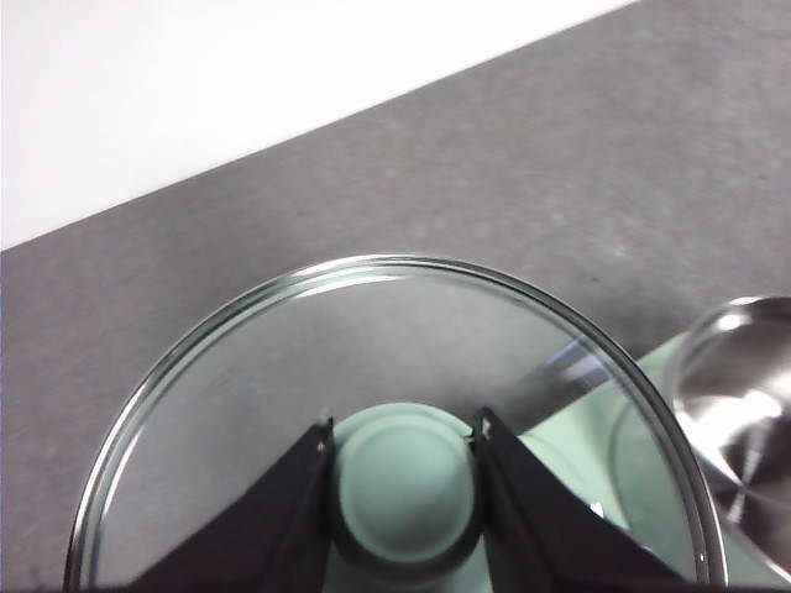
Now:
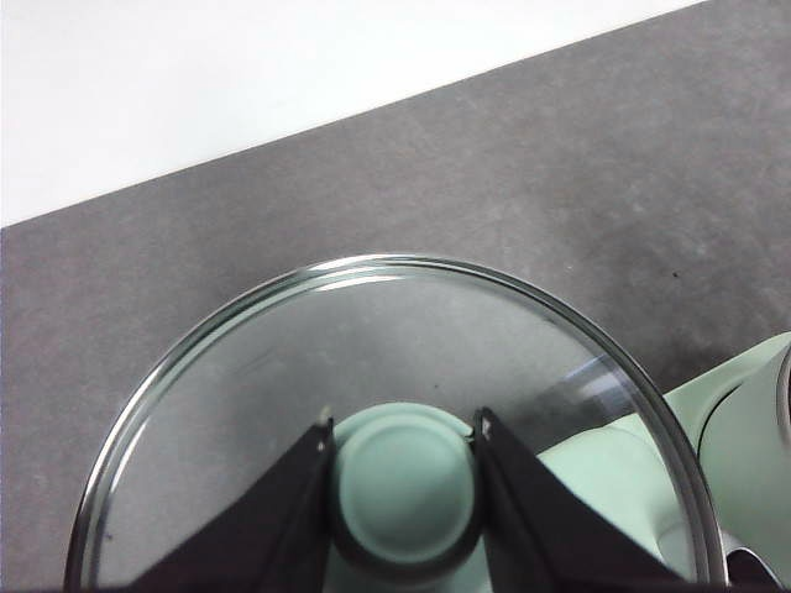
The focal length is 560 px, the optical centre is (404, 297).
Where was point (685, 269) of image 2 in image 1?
[604, 273]
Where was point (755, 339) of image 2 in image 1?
[674, 335]
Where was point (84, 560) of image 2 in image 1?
moved
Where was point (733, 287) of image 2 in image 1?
[650, 286]
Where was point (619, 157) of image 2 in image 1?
[537, 168]
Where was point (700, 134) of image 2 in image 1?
[613, 140]
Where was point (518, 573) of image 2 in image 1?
on the gripper
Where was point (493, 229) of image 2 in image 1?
[418, 247]
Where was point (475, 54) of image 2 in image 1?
[392, 77]
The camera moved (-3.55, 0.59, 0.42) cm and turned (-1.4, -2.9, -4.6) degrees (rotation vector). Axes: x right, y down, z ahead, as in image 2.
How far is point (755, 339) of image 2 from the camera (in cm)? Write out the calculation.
In image 1: (674, 335)
Lens distortion: small
Without the rotation = (674, 335) rotated by (1.4, 2.9, 4.6) degrees = (706, 345)
Disparity in x = 706 - 755 = -49 px
Pixels from centre = 706 - 404 = 302 px
Depth = (focal length * move right - pixels from centre * move ahead) / disparity = (560 * (-3.55) - 302 * 0.42) / (-49) = (-1988 - 126.84) / (-49) = -2114.84 / (-49) = 43.2 cm
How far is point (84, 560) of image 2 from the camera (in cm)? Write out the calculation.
In image 1: it moved, so can't triangulate
Estimated depth ≈ 13.2 cm
